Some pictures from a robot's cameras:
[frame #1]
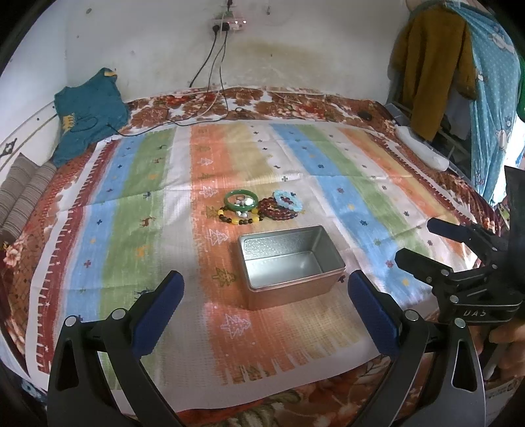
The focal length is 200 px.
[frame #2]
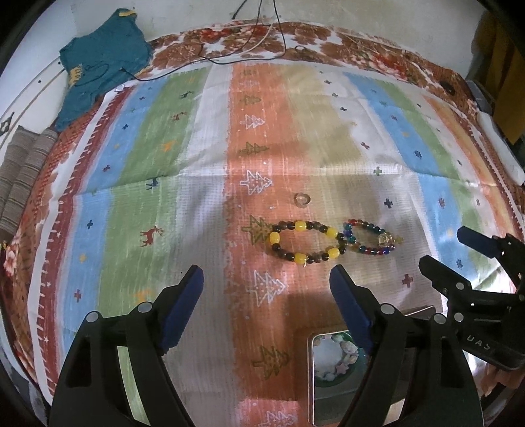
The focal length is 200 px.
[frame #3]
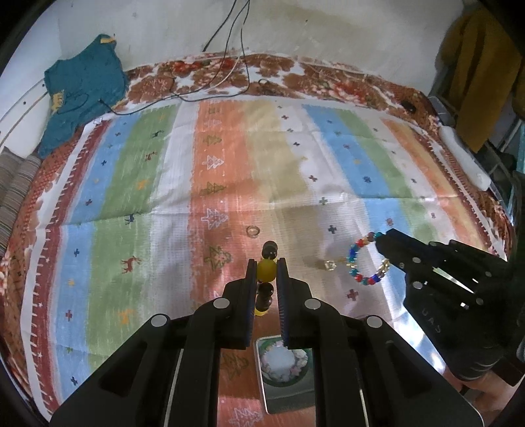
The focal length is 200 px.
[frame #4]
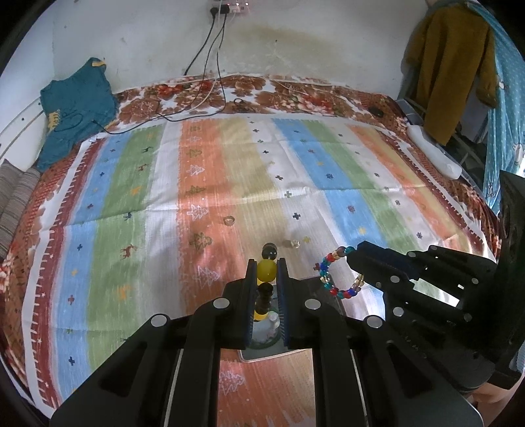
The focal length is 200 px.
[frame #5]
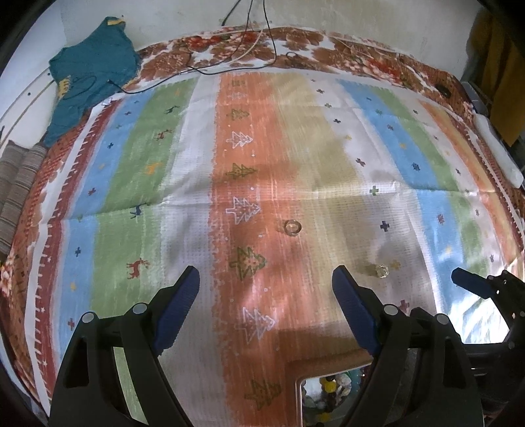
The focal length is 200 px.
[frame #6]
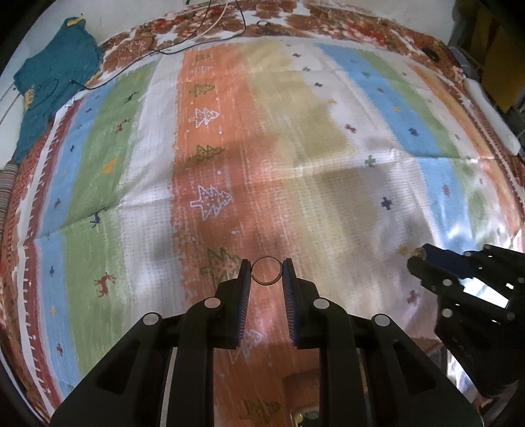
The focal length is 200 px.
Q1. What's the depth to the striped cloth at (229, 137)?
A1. Around 8.9 in.

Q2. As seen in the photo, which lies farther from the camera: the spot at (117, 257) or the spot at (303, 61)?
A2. The spot at (303, 61).

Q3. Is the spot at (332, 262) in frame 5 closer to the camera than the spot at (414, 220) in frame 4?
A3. Yes.

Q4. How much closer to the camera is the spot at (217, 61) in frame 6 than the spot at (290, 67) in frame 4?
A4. 20.8 in.

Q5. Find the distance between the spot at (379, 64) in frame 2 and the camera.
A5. Around 19.9 in.

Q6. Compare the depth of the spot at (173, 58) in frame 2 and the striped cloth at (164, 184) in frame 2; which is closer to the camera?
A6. The striped cloth at (164, 184) in frame 2.

